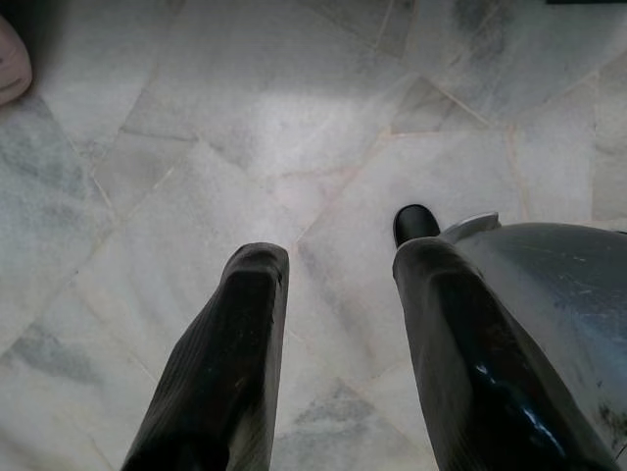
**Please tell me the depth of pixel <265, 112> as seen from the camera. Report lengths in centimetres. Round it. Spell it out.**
Sixty-four centimetres

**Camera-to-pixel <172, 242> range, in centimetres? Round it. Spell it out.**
Sixty-eight centimetres

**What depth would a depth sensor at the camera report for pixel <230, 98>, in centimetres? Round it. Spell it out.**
Sixty-five centimetres

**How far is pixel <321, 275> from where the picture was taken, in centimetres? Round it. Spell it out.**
Sixty-four centimetres

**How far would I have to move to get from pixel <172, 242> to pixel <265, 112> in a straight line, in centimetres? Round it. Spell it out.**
Twenty-seven centimetres

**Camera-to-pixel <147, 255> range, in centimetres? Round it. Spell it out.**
Sixty-eight centimetres

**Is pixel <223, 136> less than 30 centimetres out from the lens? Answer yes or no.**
No

